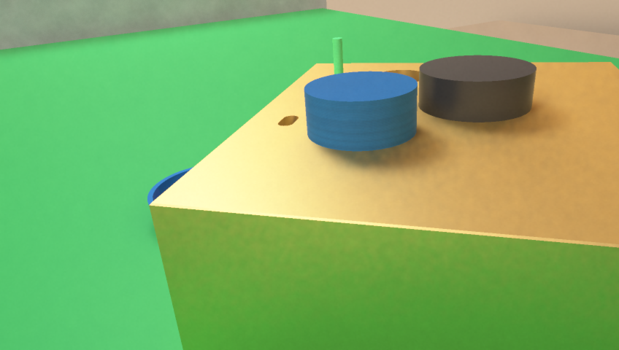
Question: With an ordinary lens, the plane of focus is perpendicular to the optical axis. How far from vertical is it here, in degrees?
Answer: 25 degrees

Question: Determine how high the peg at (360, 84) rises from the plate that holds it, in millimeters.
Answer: 17 mm

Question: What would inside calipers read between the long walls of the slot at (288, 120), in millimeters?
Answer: 6 mm

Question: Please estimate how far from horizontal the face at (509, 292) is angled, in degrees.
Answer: 90 degrees

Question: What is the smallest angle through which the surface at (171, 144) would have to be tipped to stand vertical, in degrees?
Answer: 90 degrees

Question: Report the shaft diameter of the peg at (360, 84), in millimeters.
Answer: 40 mm

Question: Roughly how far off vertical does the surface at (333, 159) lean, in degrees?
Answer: 90 degrees

